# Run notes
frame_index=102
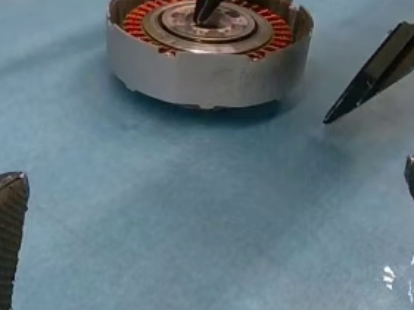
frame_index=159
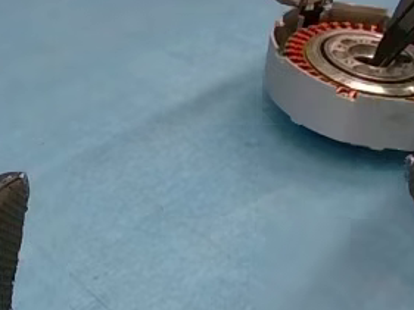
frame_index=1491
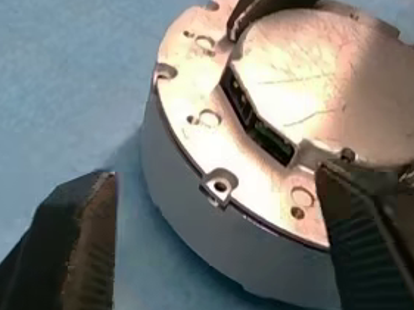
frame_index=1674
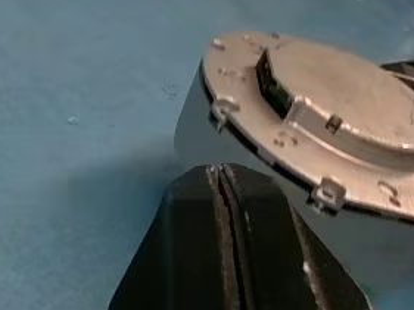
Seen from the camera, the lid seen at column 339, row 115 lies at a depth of 151 mm.
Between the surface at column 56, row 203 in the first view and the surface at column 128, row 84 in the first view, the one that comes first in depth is the surface at column 56, row 203 in the first view.
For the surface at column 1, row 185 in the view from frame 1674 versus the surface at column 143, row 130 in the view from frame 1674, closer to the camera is the surface at column 1, row 185 in the view from frame 1674.
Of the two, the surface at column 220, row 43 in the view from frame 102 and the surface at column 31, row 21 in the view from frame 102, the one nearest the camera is the surface at column 220, row 43 in the view from frame 102.
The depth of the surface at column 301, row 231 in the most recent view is 78 mm.
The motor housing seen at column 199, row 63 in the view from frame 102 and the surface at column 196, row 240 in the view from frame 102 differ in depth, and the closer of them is the surface at column 196, row 240 in the view from frame 102.
